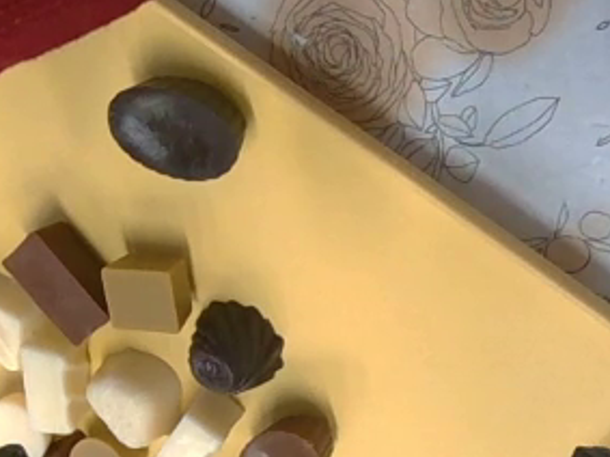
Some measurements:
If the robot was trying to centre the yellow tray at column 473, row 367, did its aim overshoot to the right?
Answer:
no
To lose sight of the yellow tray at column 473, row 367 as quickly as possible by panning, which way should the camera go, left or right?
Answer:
left
